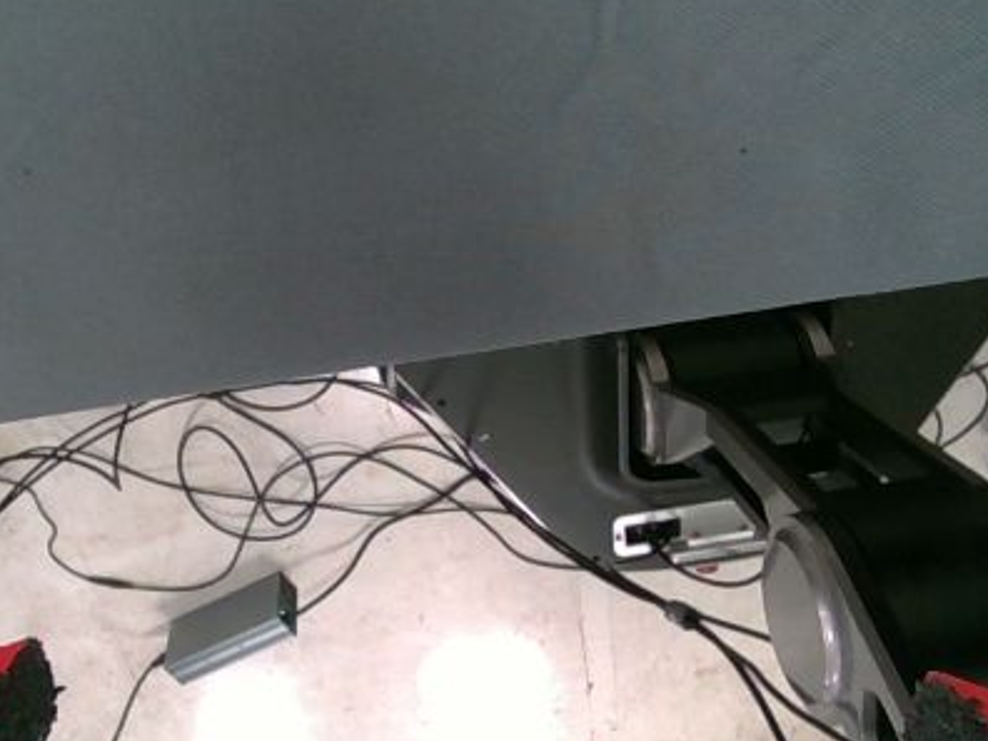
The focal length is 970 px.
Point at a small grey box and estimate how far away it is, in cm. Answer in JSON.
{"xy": [240, 624], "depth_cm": 138.9}
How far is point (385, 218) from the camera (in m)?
0.218
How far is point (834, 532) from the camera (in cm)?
52.6
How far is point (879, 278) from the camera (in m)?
0.235
